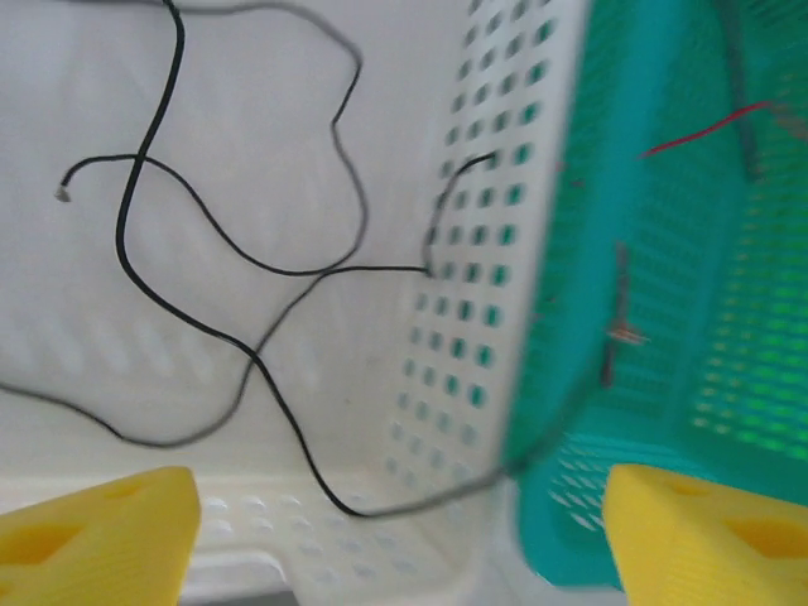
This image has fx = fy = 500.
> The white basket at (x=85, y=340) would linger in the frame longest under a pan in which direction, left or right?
left
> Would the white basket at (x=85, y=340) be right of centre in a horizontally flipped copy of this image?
yes
